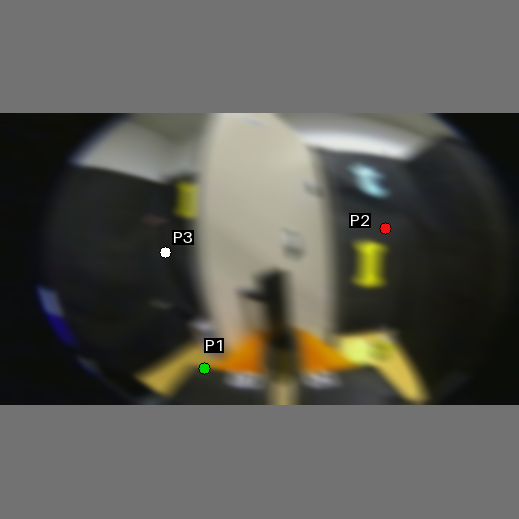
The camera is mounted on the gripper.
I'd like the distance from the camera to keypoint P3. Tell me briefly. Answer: Maybe 98.6 centimeters.
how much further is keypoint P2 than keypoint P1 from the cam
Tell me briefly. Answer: By about 66.5 centimeters.
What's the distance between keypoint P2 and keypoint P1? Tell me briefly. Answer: Close to 103.8 centimeters.
